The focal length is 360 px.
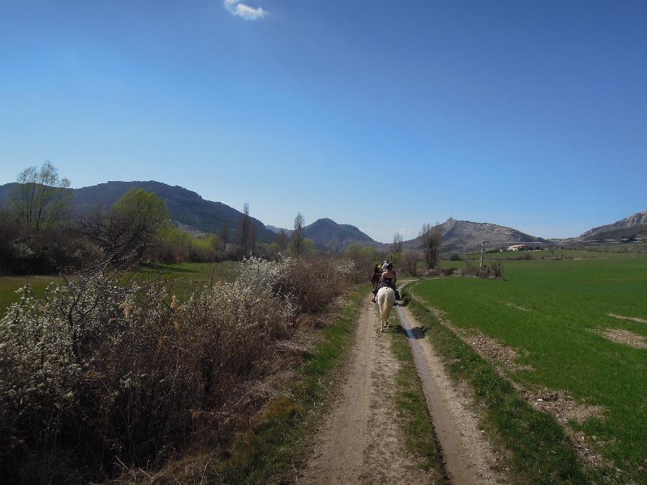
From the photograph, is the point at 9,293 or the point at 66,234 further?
the point at 66,234

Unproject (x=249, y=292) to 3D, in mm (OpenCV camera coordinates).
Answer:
(-2420, 1629, 11703)

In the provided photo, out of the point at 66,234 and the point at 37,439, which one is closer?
the point at 37,439

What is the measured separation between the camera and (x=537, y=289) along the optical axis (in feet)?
129

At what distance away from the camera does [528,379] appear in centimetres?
888

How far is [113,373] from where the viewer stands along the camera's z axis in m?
5.44

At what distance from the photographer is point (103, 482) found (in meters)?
4.72

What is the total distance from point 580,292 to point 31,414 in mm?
43083

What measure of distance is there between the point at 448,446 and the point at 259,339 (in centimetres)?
533

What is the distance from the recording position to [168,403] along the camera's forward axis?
5871 millimetres

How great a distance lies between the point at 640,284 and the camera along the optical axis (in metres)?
43.0

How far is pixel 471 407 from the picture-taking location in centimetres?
741

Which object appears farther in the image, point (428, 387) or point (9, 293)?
point (9, 293)

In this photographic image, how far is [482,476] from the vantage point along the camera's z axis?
4.98 metres

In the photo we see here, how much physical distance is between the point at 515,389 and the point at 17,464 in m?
9.10

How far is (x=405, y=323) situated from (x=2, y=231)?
1146 inches

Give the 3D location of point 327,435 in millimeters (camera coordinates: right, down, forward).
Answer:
(67, 3261, 6008)

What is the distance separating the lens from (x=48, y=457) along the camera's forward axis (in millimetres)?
4664

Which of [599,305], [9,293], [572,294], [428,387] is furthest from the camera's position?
[572,294]

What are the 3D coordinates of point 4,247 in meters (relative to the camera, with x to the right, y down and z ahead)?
(-22.75, 0.36, 25.42)

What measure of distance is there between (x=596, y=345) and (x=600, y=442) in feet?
25.0

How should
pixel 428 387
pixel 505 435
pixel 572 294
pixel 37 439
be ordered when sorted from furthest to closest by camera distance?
1. pixel 572 294
2. pixel 428 387
3. pixel 505 435
4. pixel 37 439

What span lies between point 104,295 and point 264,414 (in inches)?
138
